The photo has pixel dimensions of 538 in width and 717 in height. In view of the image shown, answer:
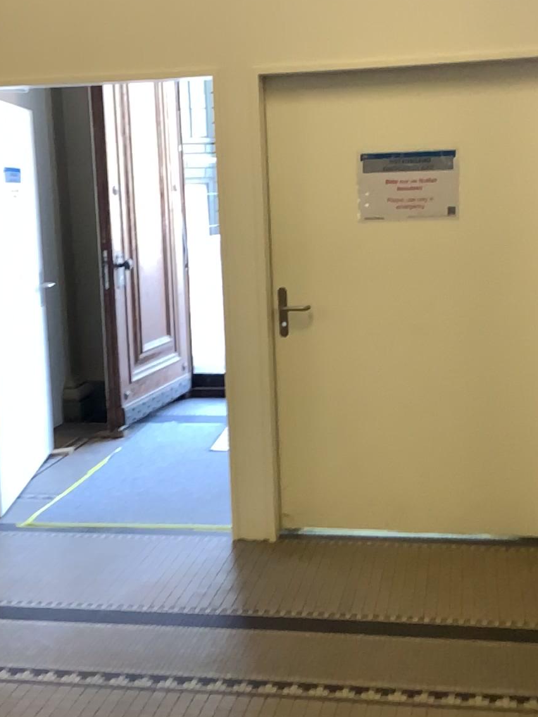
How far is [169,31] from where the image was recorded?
413 centimetres

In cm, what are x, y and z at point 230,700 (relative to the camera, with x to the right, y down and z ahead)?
(-11, 103, 309)

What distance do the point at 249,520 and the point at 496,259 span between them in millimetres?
1539

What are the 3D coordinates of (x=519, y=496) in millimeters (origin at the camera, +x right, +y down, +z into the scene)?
(1069, 586, 4290)

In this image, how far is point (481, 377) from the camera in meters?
4.23

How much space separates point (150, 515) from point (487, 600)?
1.77 metres

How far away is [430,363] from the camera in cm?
427

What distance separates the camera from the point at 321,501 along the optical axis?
14.7 feet

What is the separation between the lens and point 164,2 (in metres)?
4.11

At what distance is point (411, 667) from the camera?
3.23 metres

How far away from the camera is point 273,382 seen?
4405 millimetres

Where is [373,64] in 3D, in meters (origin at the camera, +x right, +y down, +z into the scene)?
(0.42, -1.18, 3.98)

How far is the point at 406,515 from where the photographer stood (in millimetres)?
4409

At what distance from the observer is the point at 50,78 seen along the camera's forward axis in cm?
428

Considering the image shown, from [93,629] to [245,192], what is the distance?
182cm
